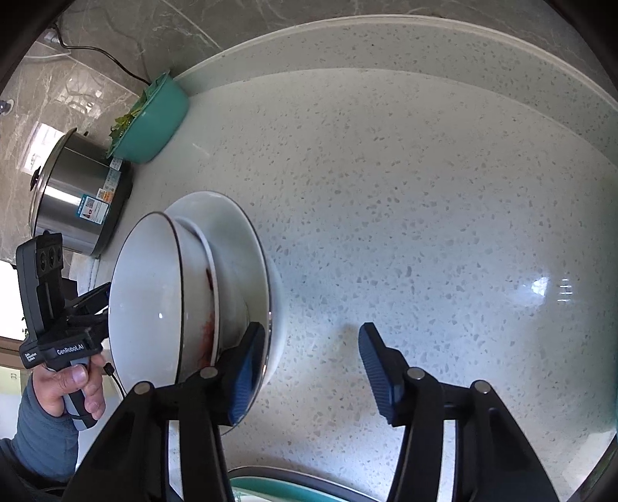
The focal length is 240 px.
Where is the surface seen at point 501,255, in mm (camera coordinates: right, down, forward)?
(93, -4, 87)

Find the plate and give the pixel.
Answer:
[247,247]

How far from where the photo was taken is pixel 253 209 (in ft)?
0.525

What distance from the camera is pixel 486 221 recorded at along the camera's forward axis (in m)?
0.093

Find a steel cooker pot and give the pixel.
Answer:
(77, 197)

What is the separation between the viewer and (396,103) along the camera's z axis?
0.416 feet

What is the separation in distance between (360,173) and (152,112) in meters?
0.321

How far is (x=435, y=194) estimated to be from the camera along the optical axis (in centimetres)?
10.8

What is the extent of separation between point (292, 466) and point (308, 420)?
1.59 inches

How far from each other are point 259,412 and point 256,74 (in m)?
0.335

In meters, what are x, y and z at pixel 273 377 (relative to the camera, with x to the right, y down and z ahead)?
(-0.021, 0.067, 0.129)

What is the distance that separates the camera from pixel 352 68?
0.148 metres

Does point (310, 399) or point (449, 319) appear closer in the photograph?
point (449, 319)

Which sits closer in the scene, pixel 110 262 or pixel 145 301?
pixel 145 301

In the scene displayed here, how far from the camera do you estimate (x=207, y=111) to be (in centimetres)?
24.6

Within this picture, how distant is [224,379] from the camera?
2.88 inches

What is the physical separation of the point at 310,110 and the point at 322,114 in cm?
1.3

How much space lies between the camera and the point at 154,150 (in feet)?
0.929

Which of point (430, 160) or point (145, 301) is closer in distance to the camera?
point (430, 160)
